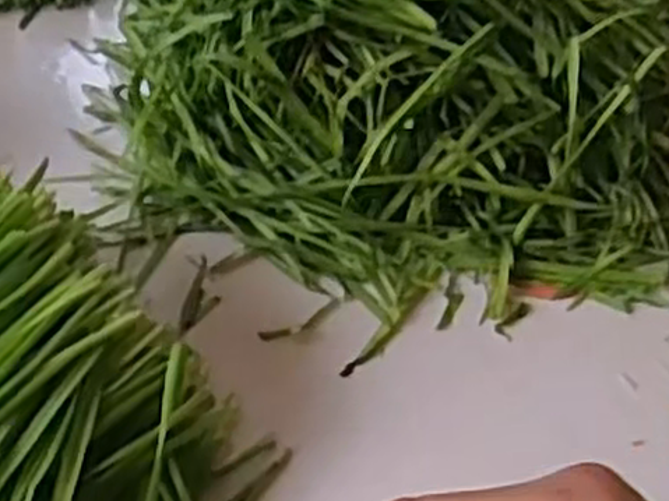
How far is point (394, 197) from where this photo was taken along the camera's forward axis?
1.909 feet

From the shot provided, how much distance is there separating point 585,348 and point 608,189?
0.098 metres

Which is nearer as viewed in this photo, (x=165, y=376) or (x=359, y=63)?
(x=165, y=376)

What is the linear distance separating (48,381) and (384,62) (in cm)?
25.9

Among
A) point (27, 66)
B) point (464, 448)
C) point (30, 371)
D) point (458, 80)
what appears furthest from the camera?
point (27, 66)

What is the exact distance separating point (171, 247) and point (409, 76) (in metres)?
0.164

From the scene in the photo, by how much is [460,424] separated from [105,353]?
171 millimetres

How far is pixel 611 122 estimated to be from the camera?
588 mm

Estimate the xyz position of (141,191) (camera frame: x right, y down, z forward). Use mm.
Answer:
(-112, -34, 608)

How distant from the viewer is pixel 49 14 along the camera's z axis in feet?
2.555

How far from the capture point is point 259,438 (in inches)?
19.33

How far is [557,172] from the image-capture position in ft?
1.894

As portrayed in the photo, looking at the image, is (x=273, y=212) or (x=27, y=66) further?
(x=27, y=66)

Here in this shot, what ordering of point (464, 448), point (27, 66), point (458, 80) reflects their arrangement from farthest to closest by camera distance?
point (27, 66) → point (458, 80) → point (464, 448)

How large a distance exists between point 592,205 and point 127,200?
0.869 ft

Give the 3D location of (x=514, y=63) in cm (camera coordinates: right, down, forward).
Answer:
(9.9, -10.3, 57.9)

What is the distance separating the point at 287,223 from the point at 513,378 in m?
0.151

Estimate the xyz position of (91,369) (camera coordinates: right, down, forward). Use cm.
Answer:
(-10.5, 5.2, 44.9)

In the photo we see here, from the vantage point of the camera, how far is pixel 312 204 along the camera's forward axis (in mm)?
573

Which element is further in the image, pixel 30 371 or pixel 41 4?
pixel 41 4

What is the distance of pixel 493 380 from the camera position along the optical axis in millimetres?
518

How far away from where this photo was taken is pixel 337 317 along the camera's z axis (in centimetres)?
54.4

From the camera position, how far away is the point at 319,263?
56.9cm
